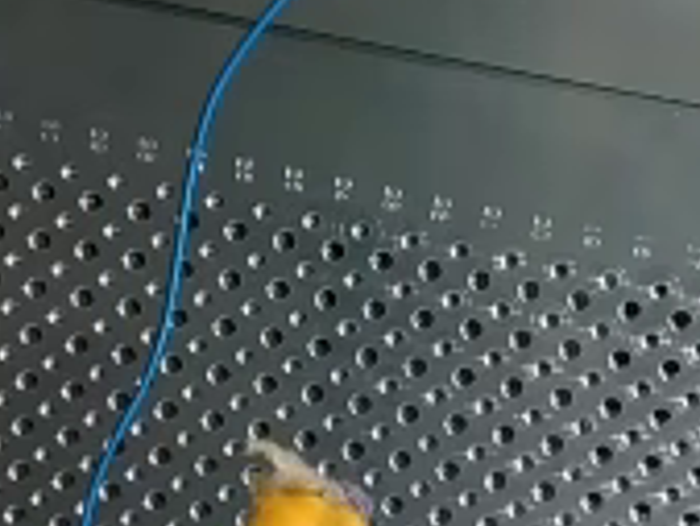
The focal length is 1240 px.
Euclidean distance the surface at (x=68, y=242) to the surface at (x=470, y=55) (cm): 18.2
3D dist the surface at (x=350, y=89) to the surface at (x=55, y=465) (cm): 20.5
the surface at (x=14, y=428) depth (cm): 55.4
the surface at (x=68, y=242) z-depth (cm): 53.3
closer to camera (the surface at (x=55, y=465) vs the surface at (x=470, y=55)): surface at (x=470, y=55)
